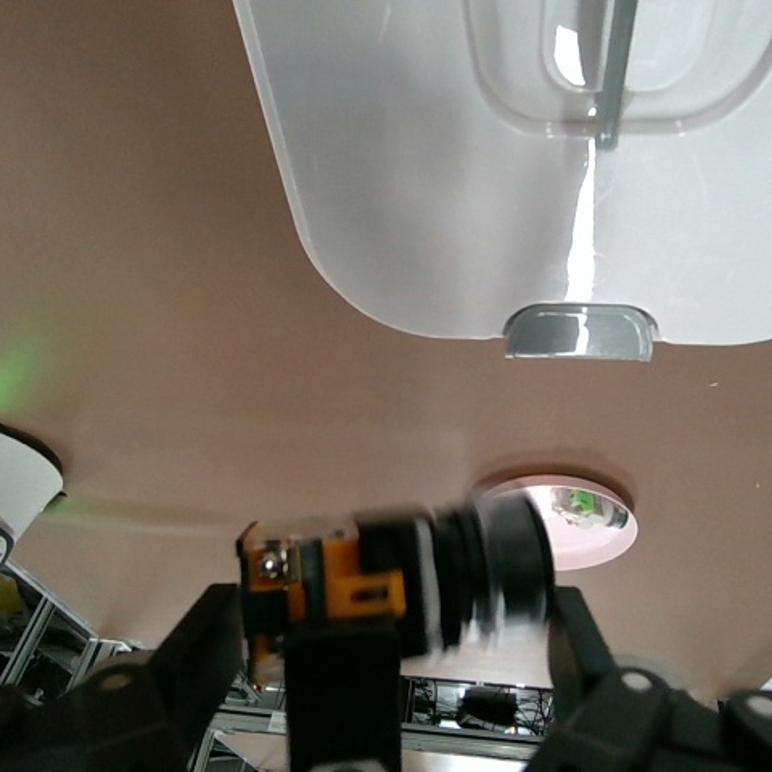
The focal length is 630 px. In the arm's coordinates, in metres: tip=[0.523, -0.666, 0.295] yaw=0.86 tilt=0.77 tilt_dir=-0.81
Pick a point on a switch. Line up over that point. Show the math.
Switch: pixel (396, 578)
Spot straight below the gripper: (438, 275)
Error right in the picture ≈ 0.002 m
Error up in the picture ≈ 0.028 m (measured parallel to the ground, though from here the point appears below the landing spot)
Picture right, in the arm's axes = (cos(yaw), sin(yaw)) = (cos(0.86), sin(0.86)) = (0.652, 0.758)
Picture up, in the arm's axes = (-sin(yaw), cos(yaw)) = (-0.758, 0.652)
Move = error right × picture right + error up × picture up = 0.002 × (0.652, 0.758) + 0.028 × (-0.758, 0.652) = (-0.020, 0.020) m
Target = tip + move = (0.523, -0.666) + (-0.020, 0.020) = (0.503, -0.646) m
Length of the move = √((-0.020)² + 0.020²) = 0.028 m
Lined up before the move (within 0.02 m)? 0.028 ≥ 0.02, so no
